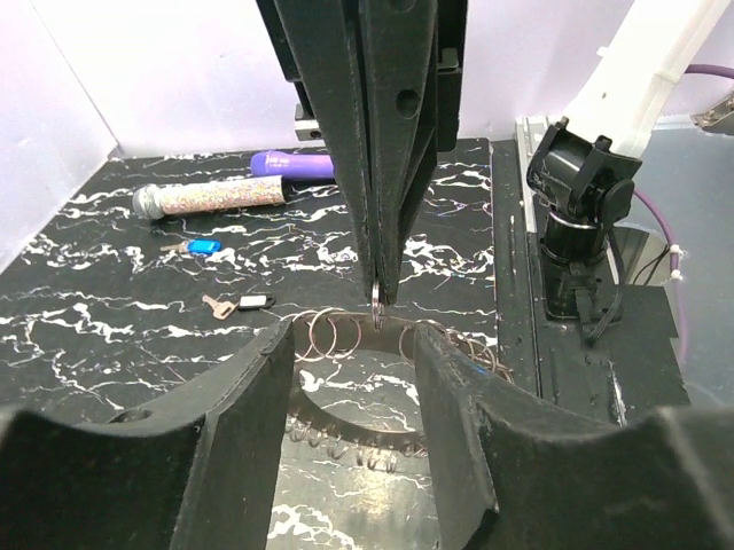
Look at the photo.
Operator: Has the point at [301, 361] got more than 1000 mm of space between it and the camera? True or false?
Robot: false
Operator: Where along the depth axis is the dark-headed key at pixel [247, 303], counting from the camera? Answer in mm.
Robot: It's about 530 mm away.
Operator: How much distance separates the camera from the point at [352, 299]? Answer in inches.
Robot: It's roughly 20.2 in from the lens.
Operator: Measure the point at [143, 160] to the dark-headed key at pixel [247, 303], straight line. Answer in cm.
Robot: Around 46.6 cm, point to point.
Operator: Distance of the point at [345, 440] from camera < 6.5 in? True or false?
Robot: false
